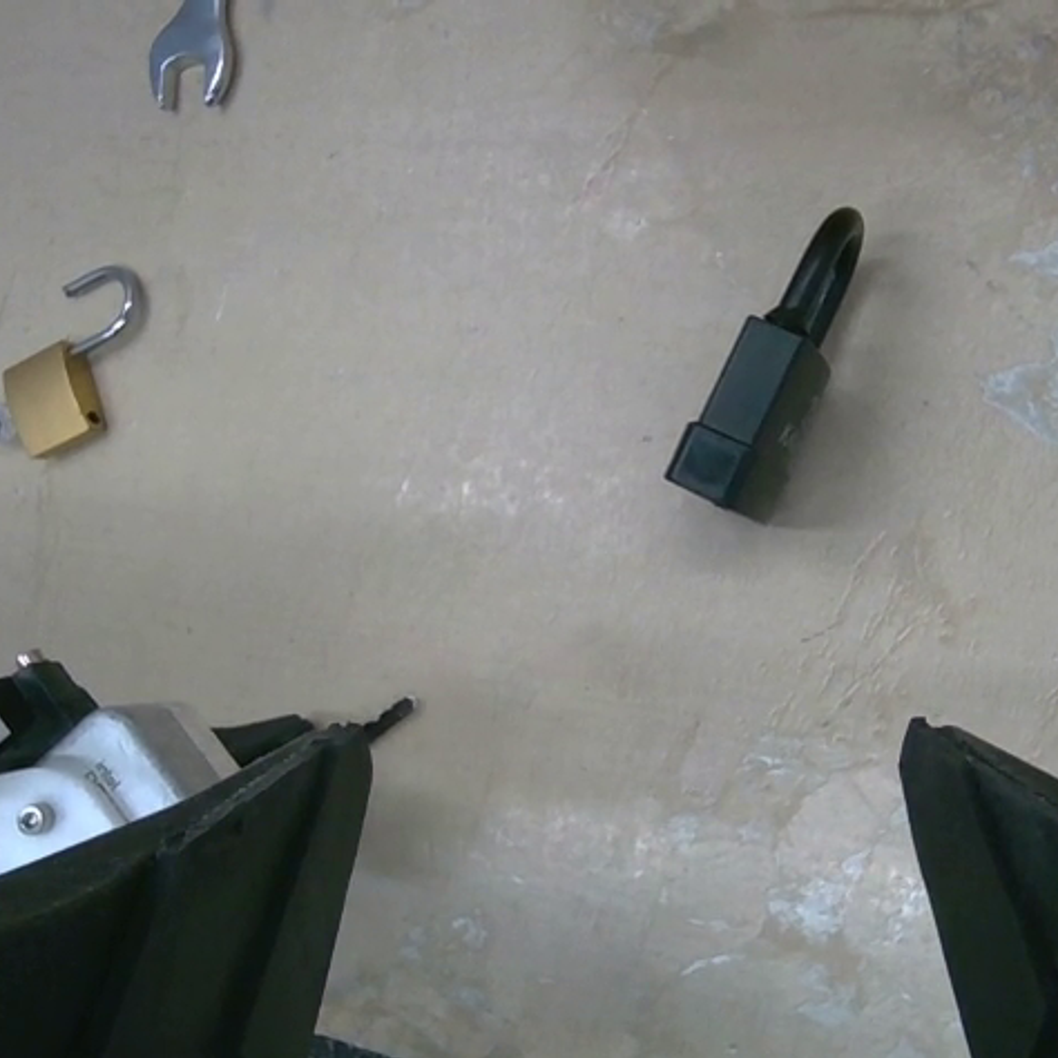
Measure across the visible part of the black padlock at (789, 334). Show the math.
Physical span ≈ 8.6 cm
Edge pixels: (714, 501), (847, 209)
Span in the image = √((847 − 714)² + (501 − 209)²) = 321 px
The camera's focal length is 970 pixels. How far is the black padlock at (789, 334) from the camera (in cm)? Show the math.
Depth = focal length × physical span / span in the image = 970 × 8.6 / 321 = 26.0 cm
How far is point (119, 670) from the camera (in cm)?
37.1
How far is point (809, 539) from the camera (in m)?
0.293
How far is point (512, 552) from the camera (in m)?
0.322
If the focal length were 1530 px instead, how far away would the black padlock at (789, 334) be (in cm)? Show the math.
Depth = focal length × physical span / span in the image = 1530 × 8.6 / 321 = 41.0 cm
